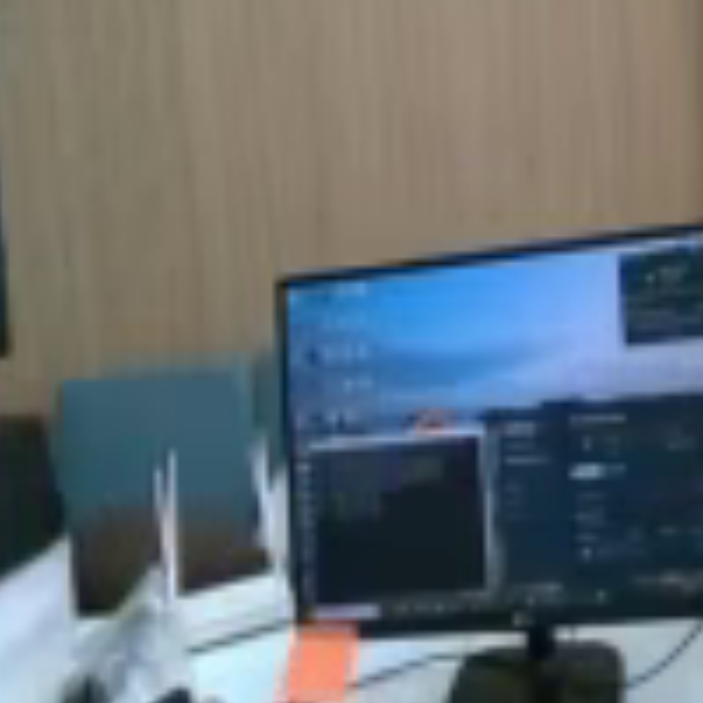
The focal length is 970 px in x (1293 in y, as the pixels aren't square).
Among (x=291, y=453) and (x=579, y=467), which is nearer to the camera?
(x=579, y=467)

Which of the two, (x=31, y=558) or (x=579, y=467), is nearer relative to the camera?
(x=579, y=467)

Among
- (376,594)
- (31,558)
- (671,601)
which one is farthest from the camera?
(31,558)

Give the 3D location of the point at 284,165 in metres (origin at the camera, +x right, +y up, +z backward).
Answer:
(-0.186, 0.410, -2.857)

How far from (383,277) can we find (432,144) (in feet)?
5.58

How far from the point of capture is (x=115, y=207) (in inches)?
116.79

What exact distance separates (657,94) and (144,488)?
162.7cm

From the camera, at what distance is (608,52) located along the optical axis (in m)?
2.63

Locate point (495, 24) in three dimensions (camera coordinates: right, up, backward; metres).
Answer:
(0.409, 0.704, -2.695)

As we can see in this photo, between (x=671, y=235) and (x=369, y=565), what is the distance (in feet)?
1.46

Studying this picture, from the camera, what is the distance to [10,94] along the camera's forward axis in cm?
300.1

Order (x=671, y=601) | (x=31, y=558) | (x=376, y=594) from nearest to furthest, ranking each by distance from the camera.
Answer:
(x=671, y=601), (x=376, y=594), (x=31, y=558)

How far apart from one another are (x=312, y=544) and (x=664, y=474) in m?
0.41

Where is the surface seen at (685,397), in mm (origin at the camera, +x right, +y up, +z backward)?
(361, -39, -1008)

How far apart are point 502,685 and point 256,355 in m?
1.80

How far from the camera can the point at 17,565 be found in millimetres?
1369

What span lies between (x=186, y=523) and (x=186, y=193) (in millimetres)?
726

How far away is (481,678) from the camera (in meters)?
1.15

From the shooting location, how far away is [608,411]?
1.04 metres

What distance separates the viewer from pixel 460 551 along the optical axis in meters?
1.10

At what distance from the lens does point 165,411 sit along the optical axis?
2.71 meters

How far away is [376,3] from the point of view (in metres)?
2.76
